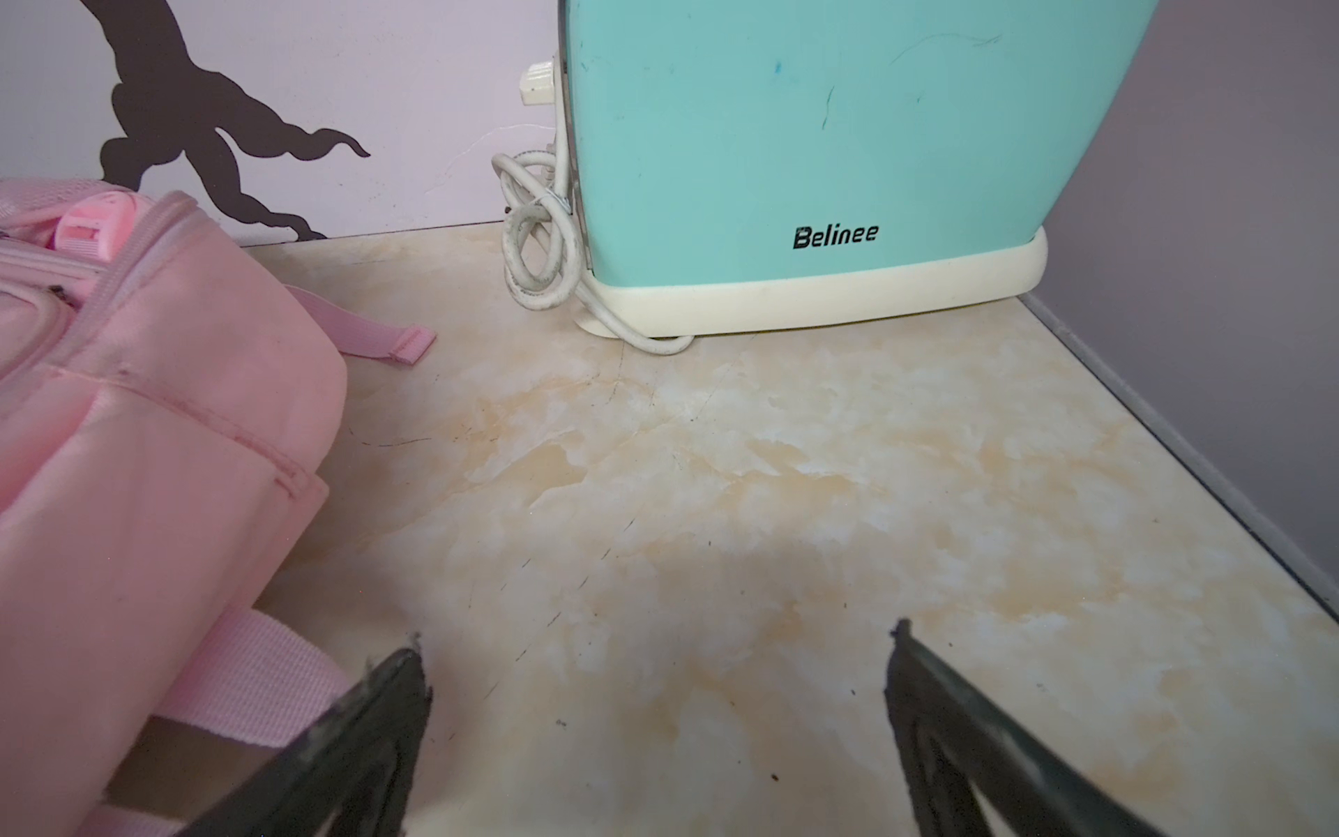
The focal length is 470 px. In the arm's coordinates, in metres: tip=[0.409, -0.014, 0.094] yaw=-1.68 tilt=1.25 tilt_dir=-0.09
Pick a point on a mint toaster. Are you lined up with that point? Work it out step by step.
Mint toaster: pixel (831, 145)
Spot straight below the gripper: (683, 766)
Gap right in the picture ≈ 0.075 m
Gap up in the picture ≈ 0.199 m
Picture right, in the arm's axes = (cos(yaw), sin(yaw)) = (cos(-1.68), sin(-1.68)) = (-0.109, -0.994)
Picture up, in the arm's axes = (-sin(yaw), cos(yaw)) = (0.994, -0.109)
Move = gap right × picture right + gap up × picture up = 0.075 × (-0.109, -0.994) + 0.199 × (0.994, -0.109) = (0.190, -0.096) m
Target = tip + move = (0.409, -0.014) + (0.190, -0.096) = (0.599, -0.110) m
Length of the move = √(0.190² + (-0.096)²) = 0.213 m
Lined up (within 0.02 m)? 0.213 ≥ 0.02, so no
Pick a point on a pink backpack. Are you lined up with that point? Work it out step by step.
Pink backpack: pixel (145, 448)
Spot straight below the gripper: (683, 766)
Gap right in the picture ≈ -0.123 m
Gap up in the picture ≈ 0.038 m
Picture right, in the arm's axes = (cos(yaw), sin(yaw)) = (cos(-1.68), sin(-1.68)) = (-0.109, -0.994)
Picture up, in the arm's axes = (-sin(yaw), cos(yaw)) = (0.994, -0.109)
Move = gap right × picture right + gap up × picture up = -0.123 × (-0.109, -0.994) + 0.038 × (0.994, -0.109) = (0.051, 0.118) m
Target = tip + move = (0.409, -0.014) + (0.051, 0.118) = (0.460, 0.104) m
Length of the move = √(0.051² + 0.118²) = 0.129 m
Lined up (within 0.02 m)? 0.129 ≥ 0.02, so no
